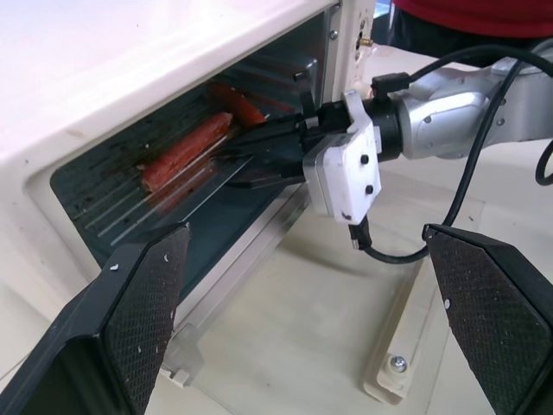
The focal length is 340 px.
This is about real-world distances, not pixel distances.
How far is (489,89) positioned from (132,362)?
24.5 cm

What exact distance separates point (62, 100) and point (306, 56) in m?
0.217

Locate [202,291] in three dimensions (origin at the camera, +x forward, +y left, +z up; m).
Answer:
(0.239, 0.052, -0.059)

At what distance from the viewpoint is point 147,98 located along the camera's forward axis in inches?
4.97

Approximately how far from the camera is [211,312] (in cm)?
24.5

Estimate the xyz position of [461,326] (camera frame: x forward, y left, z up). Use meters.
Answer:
(0.083, -0.045, -0.029)

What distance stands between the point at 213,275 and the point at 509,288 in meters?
0.203

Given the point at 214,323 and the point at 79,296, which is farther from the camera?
the point at 214,323

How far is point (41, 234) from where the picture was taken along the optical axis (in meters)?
0.121

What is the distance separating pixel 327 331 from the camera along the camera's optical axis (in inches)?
9.81

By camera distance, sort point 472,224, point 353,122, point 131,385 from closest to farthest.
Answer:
point 131,385 → point 353,122 → point 472,224

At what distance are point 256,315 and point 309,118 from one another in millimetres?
153

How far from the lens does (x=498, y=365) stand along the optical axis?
6.9 centimetres

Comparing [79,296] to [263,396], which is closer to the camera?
[79,296]

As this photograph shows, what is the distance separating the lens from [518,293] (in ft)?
0.211

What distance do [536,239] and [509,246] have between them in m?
0.296

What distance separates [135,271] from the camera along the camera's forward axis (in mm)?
69

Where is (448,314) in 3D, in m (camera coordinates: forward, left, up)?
(0.089, -0.045, -0.028)

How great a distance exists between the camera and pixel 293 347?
242 millimetres

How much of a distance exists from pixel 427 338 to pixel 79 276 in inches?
8.88

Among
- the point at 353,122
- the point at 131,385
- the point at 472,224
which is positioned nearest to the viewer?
the point at 131,385

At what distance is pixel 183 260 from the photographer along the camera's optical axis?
0.325 ft

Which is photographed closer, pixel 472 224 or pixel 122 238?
pixel 122 238
